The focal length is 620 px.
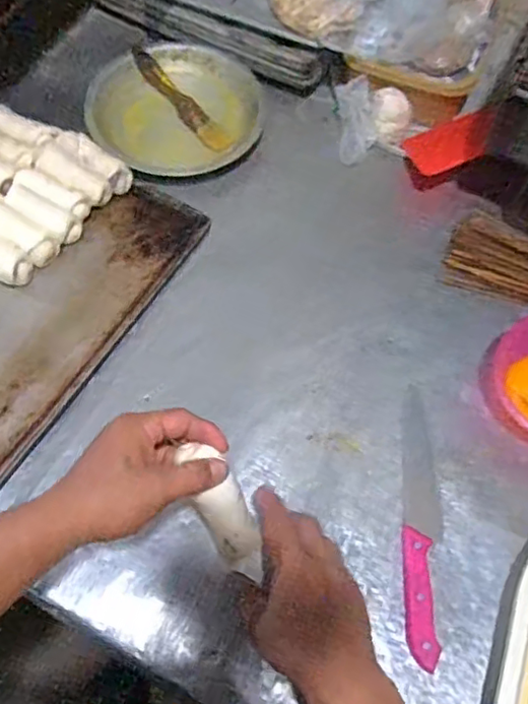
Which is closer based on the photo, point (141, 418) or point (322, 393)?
point (141, 418)

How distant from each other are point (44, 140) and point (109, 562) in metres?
0.492

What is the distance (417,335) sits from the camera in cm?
70.2

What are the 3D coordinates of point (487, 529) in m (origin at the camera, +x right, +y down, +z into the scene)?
(0.209, 0.168, 0.585)

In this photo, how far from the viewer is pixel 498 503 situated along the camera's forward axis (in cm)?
60.2

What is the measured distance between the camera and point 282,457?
0.608 metres

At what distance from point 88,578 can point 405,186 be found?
582 millimetres

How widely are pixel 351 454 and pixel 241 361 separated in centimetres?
15.2

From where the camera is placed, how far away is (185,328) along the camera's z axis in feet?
2.194

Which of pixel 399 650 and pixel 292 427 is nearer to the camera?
pixel 399 650

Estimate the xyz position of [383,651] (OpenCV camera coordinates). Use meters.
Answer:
(0.103, 0.261, 0.527)

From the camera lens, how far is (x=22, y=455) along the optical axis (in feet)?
1.874

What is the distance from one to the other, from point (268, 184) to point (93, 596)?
508 millimetres

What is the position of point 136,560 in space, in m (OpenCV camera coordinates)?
(-0.115, 0.189, 0.540)

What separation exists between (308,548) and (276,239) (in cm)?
39.2

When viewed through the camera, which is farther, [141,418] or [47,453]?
[47,453]

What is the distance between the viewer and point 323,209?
761mm

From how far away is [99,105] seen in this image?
2.512 feet

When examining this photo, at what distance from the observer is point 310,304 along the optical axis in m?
0.707

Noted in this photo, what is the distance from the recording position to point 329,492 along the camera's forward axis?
598 millimetres

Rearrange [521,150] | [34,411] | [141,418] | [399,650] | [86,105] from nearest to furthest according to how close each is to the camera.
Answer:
[141,418] < [399,650] < [34,411] < [521,150] < [86,105]

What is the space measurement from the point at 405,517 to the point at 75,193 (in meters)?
0.488

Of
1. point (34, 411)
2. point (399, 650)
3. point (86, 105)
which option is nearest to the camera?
point (399, 650)
